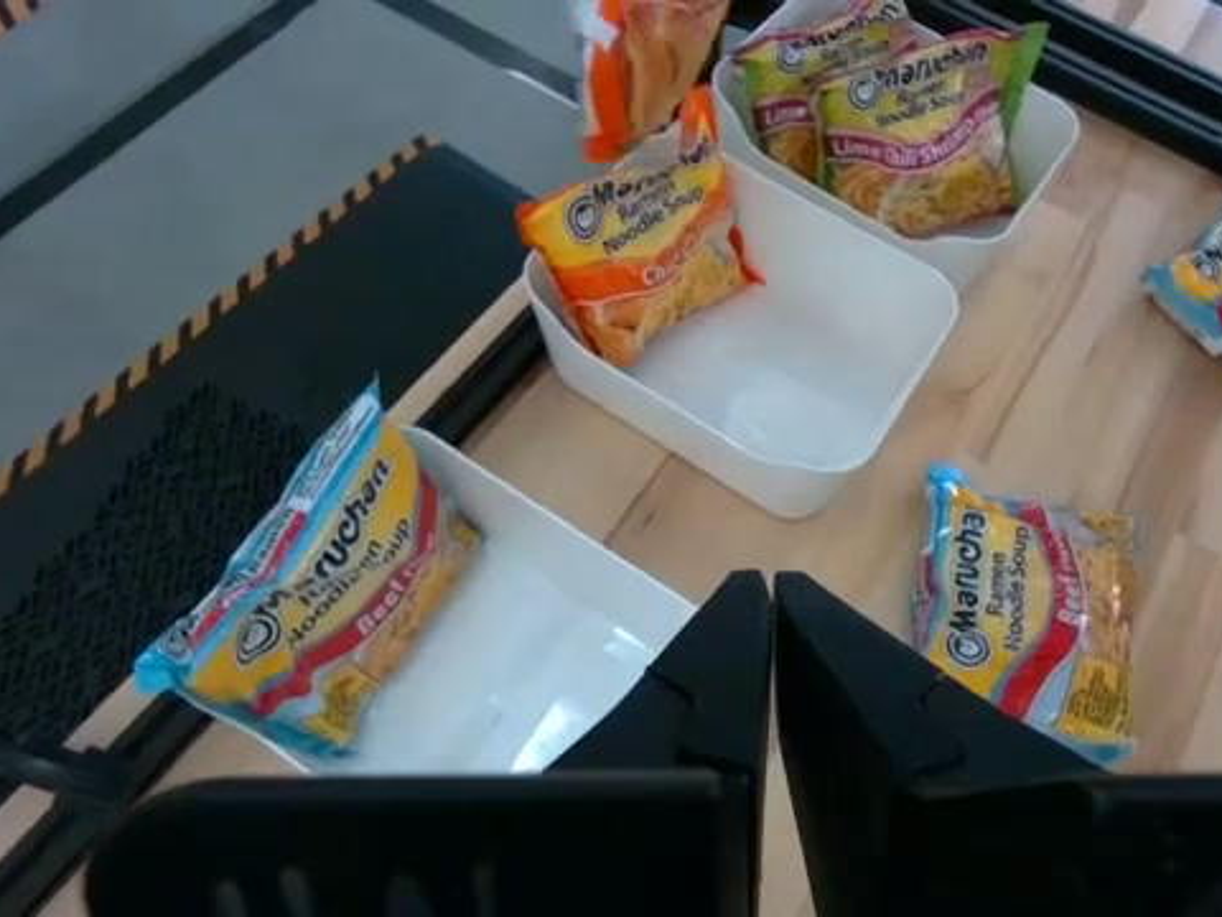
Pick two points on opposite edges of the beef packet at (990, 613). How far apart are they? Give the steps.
Real span ≈ 10.4 cm
Edge pixels: (914, 611), (1130, 618)
Span in pixels = √((1130 − 914)² + (618 − 611)²) = 216 px
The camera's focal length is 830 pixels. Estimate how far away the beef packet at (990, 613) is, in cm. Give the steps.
Distance from the camera = focal length × real span / span in pixels = 830 × 10.4 / 216 = 40.0 cm
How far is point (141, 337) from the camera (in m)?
1.43
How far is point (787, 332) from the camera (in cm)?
49.9
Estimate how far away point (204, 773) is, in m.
0.37
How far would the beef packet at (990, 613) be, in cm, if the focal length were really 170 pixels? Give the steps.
Distance from the camera = focal length × real span / span in pixels = 170 × 10.4 / 216 = 8.2 cm
